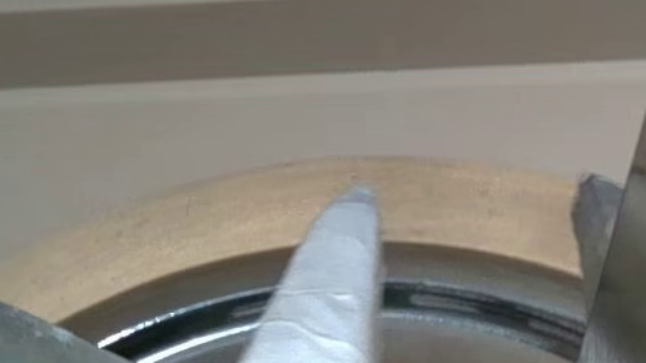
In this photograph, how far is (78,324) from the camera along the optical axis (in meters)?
0.203

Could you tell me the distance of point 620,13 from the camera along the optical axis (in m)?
0.240

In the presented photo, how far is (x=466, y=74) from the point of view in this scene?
0.840 feet

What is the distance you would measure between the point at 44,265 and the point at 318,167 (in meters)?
0.077

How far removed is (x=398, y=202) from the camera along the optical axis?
216mm

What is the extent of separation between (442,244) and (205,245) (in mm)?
62

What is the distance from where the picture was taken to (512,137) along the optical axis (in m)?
0.237

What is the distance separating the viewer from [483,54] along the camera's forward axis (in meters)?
0.253

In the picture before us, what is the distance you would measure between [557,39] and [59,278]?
0.158 metres

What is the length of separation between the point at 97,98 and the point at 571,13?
15.0 centimetres

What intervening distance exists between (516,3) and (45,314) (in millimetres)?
156

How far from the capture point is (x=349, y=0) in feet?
0.809

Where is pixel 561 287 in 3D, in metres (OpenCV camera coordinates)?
(0.058, 0.026, 0.191)

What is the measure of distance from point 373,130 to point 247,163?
0.039m

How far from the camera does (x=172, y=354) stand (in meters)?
0.196

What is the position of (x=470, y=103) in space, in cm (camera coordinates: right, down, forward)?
(4.5, -2.4, 24.8)

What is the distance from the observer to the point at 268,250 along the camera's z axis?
211 millimetres

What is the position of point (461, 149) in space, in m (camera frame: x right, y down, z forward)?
(0.041, -0.009, 0.237)
